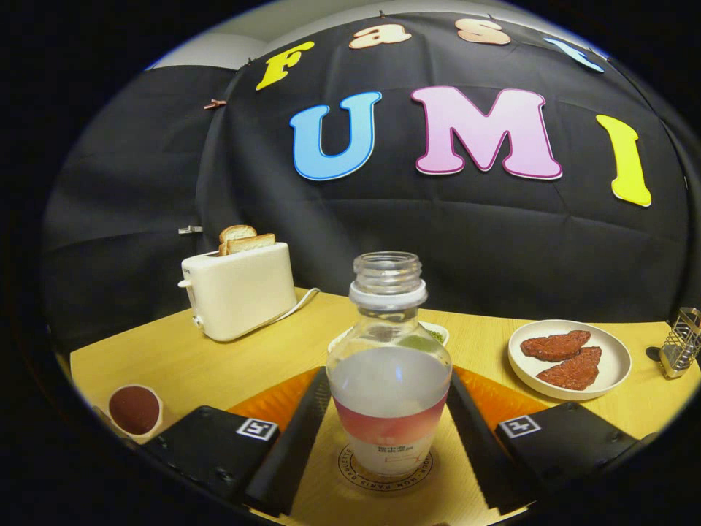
Tell me the distance from the viewpoint to the worktop at (209, 365). Reply in plain English.
=> The distance between the lens and the worktop at (209, 365) is 30.8 centimetres.
Which sits closer to the camera, the spot at pixel (497, 188) or the spot at pixel (258, 219), in this frame? Reply in plain English.
=> In the comparison between the spot at pixel (497, 188) and the spot at pixel (258, 219), the closer to the camera is the spot at pixel (497, 188).
Give me the depth of the spot at pixel (404, 245). Reply in plain English.
=> Looking through the camera, the spot at pixel (404, 245) is about 55.9 centimetres away.
What depth would a depth sensor at the camera report for the spot at pixel (493, 143)? Reply in plain English.
=> From where the picture was taken, the spot at pixel (493, 143) is about 40.2 centimetres away.
what is distance of the spot at pixel (292, 153) to the camera
Reply in plain English.
=> The distance from the camera to the spot at pixel (292, 153) is 68.1 centimetres.
In three-dimensional space, how far apart are the worktop at (209, 365) and the spot at pixel (445, 339)? Reply in plain English.
=> The actual distance between the worktop at (209, 365) and the spot at pixel (445, 339) is close to 37.7 centimetres.
